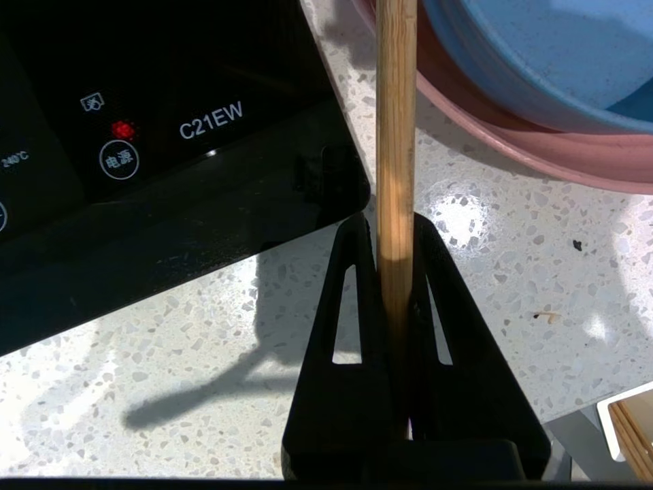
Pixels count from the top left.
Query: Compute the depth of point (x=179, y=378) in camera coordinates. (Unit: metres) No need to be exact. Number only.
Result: 0.16
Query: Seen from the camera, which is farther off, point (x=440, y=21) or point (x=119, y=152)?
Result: point (x=119, y=152)
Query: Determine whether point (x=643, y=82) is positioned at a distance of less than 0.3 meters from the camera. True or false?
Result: true
